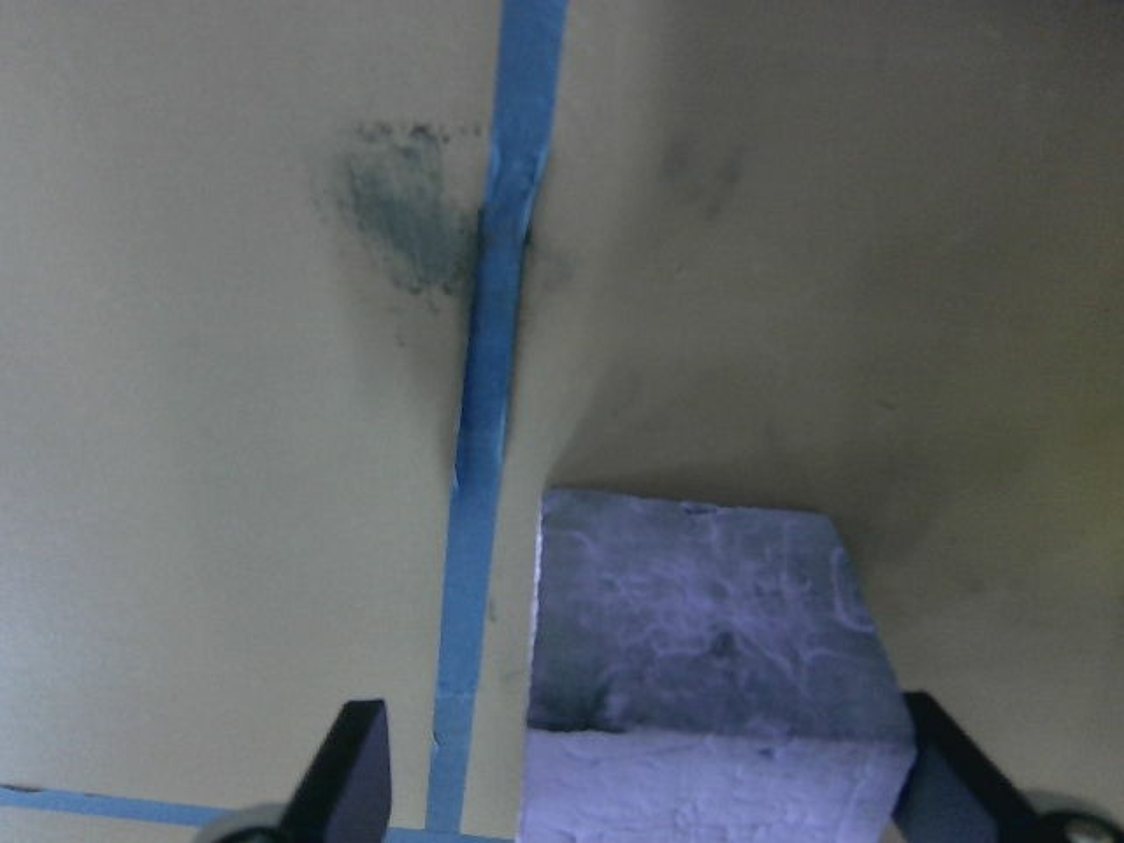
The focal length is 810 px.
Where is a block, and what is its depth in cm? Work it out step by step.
Position in the image: (715, 698)
Edge pixels: (533, 664), (898, 688)
Span in the image = √((898 − 533)² + (688 − 664)²) = 366 px
Physical span ≈ 6.0 cm
Distance = focal length × physical span / span in the image = 810 × 6.0 / 366 = 13.3 cm
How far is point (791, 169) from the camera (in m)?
0.14
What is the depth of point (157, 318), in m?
0.15
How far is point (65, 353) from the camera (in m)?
0.16
